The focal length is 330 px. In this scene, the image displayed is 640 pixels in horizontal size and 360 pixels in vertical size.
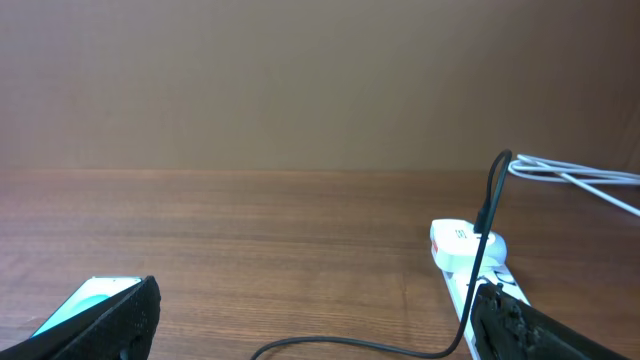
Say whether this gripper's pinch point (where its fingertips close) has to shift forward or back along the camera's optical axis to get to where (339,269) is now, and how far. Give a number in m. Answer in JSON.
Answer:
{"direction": "forward", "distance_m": 0.288}

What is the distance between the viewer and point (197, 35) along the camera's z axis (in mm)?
555

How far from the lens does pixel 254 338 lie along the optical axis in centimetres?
29.8

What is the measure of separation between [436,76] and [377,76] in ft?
0.330

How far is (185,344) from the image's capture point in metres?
0.294

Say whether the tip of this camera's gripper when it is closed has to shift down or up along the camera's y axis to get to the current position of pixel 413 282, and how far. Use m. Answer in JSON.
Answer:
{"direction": "down", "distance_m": 0.080}

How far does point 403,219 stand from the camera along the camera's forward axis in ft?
1.569

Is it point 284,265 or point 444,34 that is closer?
point 284,265

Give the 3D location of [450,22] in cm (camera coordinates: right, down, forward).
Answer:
(21.5, -25.2, 51.7)

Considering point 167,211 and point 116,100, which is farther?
point 116,100

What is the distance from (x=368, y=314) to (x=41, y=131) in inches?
29.07

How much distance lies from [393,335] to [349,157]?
0.383 meters

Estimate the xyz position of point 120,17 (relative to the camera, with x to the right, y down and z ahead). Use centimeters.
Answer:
(-33.7, -27.8, 55.1)

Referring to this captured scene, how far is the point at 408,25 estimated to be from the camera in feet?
1.716

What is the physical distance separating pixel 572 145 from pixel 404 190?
329 mm

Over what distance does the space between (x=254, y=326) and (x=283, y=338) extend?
0.105ft

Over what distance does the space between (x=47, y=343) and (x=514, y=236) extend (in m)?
0.492

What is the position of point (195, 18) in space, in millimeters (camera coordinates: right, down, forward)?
(-205, -271, 543)

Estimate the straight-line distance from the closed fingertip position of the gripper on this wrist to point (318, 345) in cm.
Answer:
22.6

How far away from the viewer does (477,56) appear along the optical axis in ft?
1.759

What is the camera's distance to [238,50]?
56.0cm

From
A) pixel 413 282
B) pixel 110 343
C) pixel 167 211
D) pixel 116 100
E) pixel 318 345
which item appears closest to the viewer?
pixel 110 343

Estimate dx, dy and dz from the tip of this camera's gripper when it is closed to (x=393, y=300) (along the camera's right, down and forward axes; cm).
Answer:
(8.0, 9.2, 24.2)

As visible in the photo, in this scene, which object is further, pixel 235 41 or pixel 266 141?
pixel 266 141

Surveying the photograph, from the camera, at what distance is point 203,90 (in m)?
0.596

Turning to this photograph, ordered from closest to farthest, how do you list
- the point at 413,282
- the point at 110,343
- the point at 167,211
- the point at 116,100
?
the point at 110,343, the point at 413,282, the point at 167,211, the point at 116,100

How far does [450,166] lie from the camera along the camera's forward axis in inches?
24.64
